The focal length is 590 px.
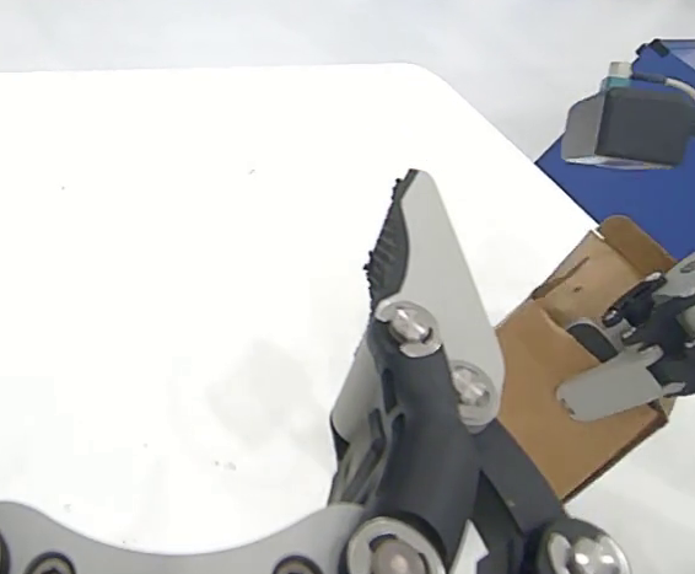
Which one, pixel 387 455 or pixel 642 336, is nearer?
pixel 387 455

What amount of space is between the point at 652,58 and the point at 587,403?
36.14 inches

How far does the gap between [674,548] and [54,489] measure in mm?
444

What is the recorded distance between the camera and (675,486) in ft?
1.846

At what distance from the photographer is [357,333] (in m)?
0.469

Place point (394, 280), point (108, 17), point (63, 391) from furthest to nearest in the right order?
point (108, 17) → point (63, 391) → point (394, 280)

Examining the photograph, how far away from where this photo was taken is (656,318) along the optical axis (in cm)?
33.7

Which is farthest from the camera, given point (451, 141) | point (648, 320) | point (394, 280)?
point (451, 141)

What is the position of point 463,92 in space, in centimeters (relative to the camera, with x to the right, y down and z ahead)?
(50.4, -83.2, 265.3)

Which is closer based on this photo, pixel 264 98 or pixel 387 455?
pixel 387 455

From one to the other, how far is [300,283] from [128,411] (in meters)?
0.179

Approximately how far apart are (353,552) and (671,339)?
0.296m

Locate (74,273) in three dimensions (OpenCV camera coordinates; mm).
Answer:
(-172, -4, 356)

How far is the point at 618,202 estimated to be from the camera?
45.64 inches

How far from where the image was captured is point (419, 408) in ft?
0.296

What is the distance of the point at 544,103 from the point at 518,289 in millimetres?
2665

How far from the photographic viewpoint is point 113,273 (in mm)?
376

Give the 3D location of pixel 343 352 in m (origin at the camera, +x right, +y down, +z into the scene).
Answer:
(-0.004, 0.046, 0.452)

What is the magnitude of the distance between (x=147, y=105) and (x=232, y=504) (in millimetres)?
338

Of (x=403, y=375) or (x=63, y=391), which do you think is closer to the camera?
(x=403, y=375)

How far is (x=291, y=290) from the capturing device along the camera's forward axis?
0.459 meters

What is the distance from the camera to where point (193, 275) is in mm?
413

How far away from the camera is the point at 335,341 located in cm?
45.3
